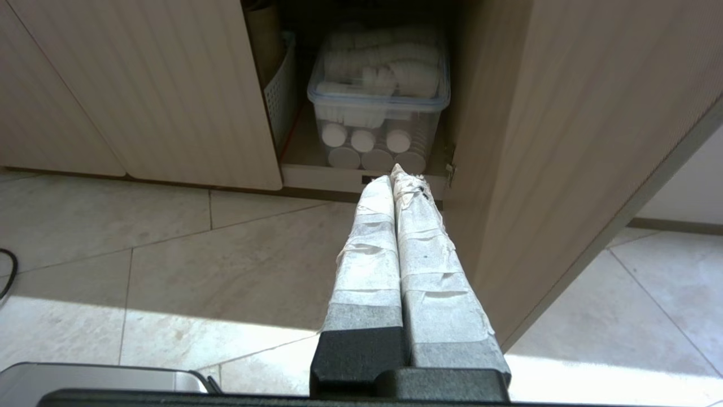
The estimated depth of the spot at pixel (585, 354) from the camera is 29 inches.
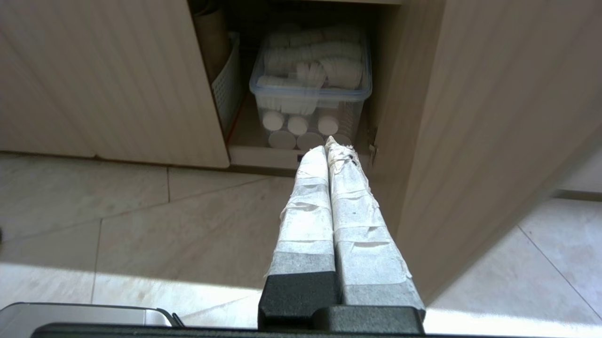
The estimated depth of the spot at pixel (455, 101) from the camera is 15 inches.
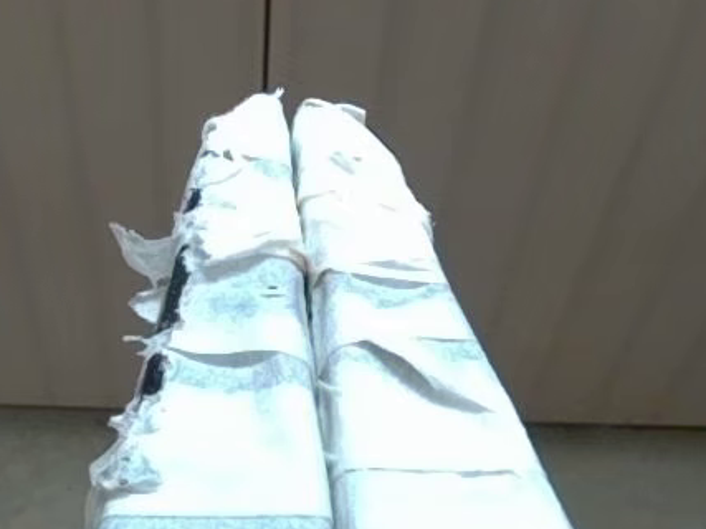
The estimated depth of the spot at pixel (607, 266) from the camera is 27 inches.
